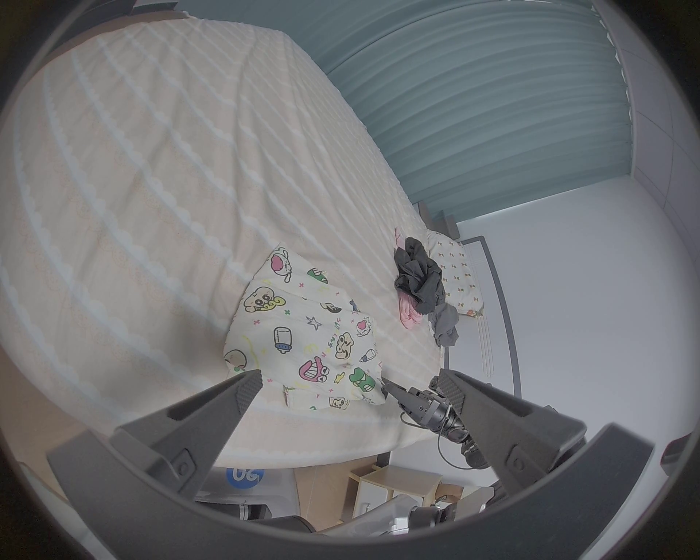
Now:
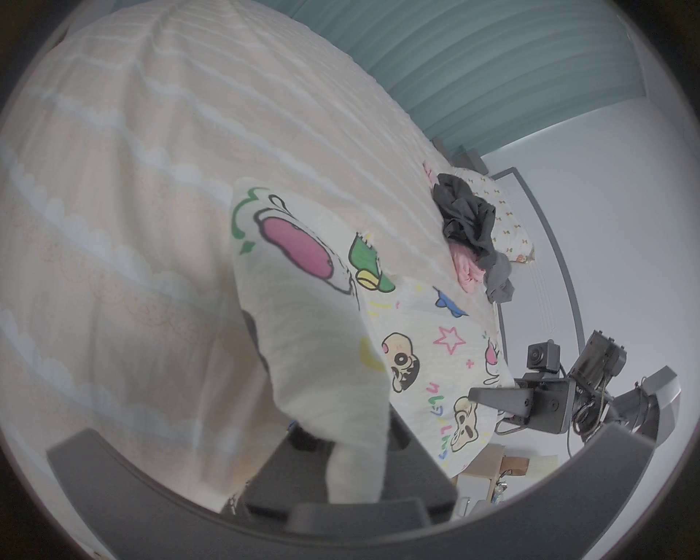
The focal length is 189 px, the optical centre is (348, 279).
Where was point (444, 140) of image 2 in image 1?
[428, 204]
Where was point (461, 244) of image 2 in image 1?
[406, 293]
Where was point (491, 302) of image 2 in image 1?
[439, 345]
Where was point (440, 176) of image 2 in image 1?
[407, 239]
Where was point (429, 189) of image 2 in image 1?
[393, 250]
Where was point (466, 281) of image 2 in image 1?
[406, 319]
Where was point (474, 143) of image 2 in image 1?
[455, 210]
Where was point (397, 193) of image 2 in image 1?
[363, 254]
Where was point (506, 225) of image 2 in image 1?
[462, 283]
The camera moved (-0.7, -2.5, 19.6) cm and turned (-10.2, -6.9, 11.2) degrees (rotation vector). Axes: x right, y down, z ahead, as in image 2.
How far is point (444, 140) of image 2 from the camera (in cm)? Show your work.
In image 1: (428, 204)
Lens distortion: too large to triangulate
Estimated depth ≈ 125.2 cm
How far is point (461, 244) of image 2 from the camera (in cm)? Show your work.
In image 1: (406, 293)
Lens distortion: too large to triangulate
Estimated depth ≈ 43.4 cm
